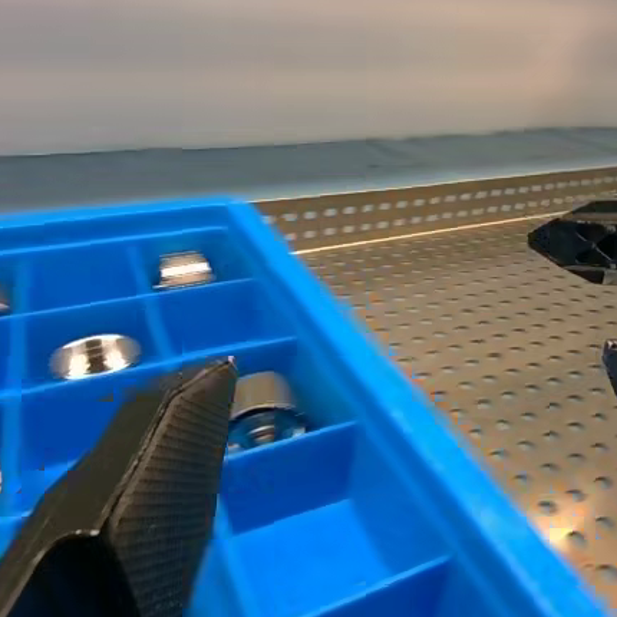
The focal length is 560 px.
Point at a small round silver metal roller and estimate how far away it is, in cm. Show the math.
Location: (96, 355)
Edges: (50, 363), (137, 347)
Apparent size = √((137 − 50)² + (363 − 347)²) = 88 px
Real size ≈ 3.3 cm
Depth = focal length × real size ÷ apparent size = 560 × 3.3 ÷ 88 = 21.0 cm
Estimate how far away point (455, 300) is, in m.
0.35
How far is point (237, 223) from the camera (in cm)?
29.0
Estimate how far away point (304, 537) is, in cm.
18.9
